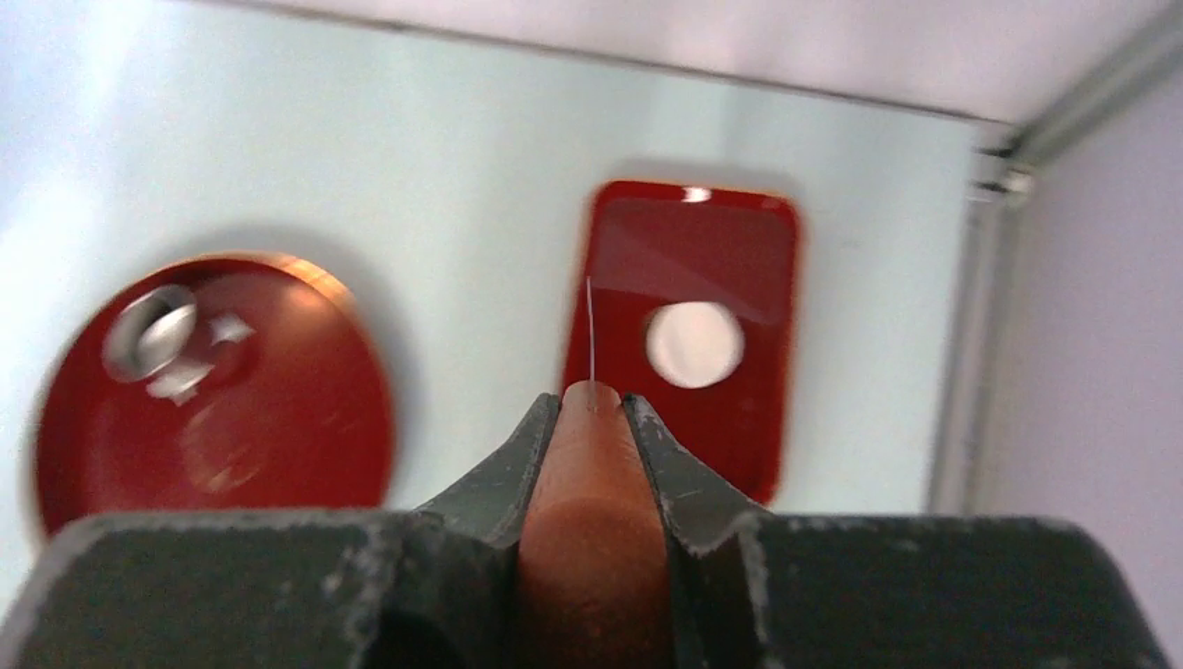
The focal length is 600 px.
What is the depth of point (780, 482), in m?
0.433
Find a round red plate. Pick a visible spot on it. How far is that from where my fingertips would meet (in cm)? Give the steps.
Where the fingertips would meet: at (594, 406), depth ≈ 14.9 cm
Round red plate: at (276, 439), depth ≈ 47.3 cm
Ahead = object depth - fingertip depth = 47.3 - 14.9 = 32.4 cm
Right of the fingertips ≈ -25.3 cm
Down from the fingertips ≈ 6.4 cm
Distance = √(ahead² + right² + down²) = √(32.4² + (-25.3)² + 6.4²) = 41.6 cm
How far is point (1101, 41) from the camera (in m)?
0.367
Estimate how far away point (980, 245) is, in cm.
45.6
